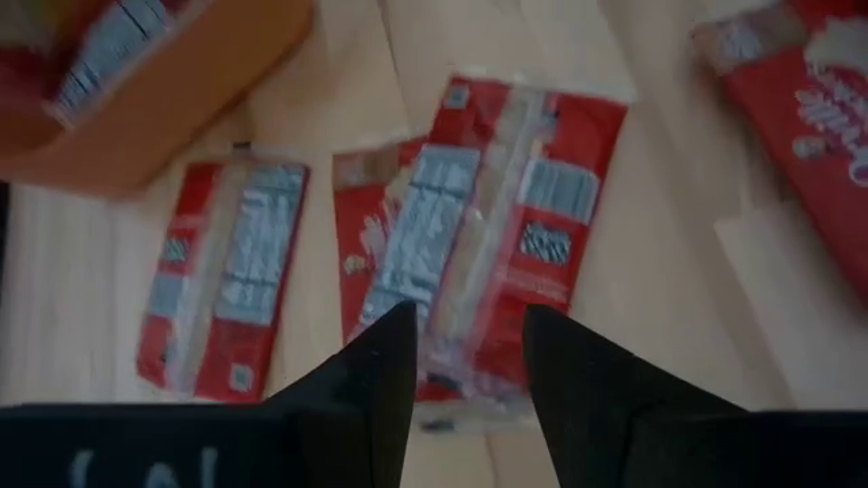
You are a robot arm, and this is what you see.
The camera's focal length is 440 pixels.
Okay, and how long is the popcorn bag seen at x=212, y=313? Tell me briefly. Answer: Measured along its longest side, the popcorn bag seen at x=212, y=313 is about 16.1 centimetres.
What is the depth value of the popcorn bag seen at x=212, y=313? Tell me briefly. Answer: The range from the camera to the popcorn bag seen at x=212, y=313 is 28.3 centimetres.
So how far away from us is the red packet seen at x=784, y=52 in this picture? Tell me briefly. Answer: The red packet seen at x=784, y=52 is at a depth of 20.0 centimetres.
